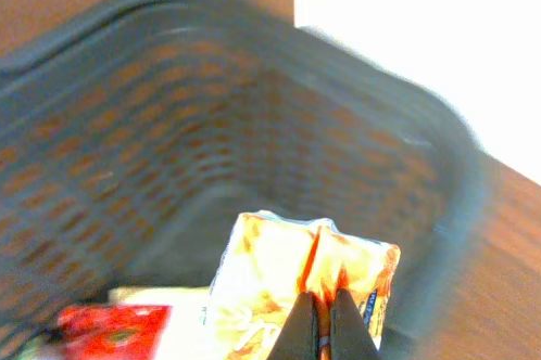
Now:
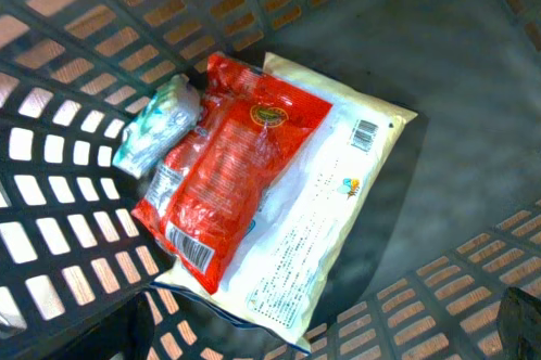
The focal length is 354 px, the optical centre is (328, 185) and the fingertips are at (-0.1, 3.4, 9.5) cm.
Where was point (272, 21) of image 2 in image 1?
[112, 265]
